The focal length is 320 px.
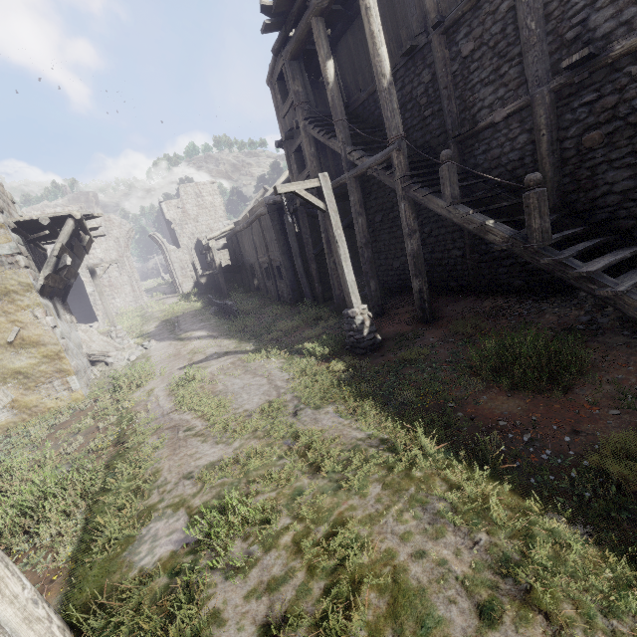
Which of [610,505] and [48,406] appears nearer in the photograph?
[610,505]

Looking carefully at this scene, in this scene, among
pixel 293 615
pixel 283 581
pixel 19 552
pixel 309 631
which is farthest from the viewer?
pixel 19 552

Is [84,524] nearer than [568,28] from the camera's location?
Yes

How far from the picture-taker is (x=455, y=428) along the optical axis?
4871mm

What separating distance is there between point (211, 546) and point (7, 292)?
1104 cm

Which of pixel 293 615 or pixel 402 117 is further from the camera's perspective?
pixel 402 117

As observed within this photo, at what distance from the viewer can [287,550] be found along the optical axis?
3.53 meters

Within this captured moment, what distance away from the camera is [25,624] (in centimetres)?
297

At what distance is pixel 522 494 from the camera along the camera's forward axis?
353 centimetres

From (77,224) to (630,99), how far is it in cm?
1612

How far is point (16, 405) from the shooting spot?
10.1 meters

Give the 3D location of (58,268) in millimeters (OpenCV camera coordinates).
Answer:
(-8925, -1724, 10922)

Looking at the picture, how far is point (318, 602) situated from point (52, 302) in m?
13.9

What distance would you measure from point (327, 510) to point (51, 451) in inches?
289

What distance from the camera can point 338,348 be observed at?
9.42 meters

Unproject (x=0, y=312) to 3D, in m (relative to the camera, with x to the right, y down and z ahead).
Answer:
(-9.83, -0.20, 9.84)

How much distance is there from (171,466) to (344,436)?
10.4 ft

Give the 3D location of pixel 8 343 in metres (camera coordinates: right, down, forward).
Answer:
(-9.70, 0.79, 9.96)

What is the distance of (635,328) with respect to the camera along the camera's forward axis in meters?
5.85

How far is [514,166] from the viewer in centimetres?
830

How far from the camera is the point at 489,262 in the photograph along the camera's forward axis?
9.68m

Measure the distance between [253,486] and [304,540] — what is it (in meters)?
1.39

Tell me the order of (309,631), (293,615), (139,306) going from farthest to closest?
(139,306)
(293,615)
(309,631)
